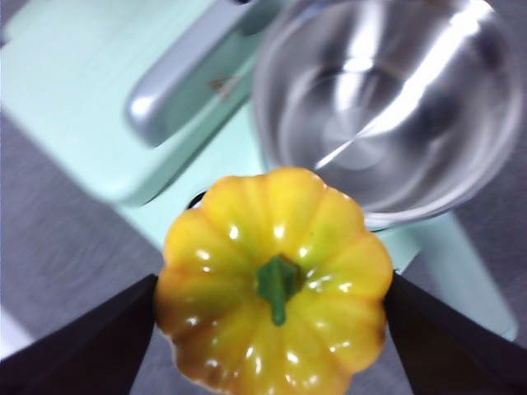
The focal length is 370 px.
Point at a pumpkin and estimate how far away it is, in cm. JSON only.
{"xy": [275, 279], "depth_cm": 9.1}
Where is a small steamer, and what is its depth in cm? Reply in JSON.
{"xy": [388, 99], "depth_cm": 28.3}
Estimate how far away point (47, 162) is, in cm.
36.5
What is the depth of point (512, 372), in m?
0.068
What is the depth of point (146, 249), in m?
0.347
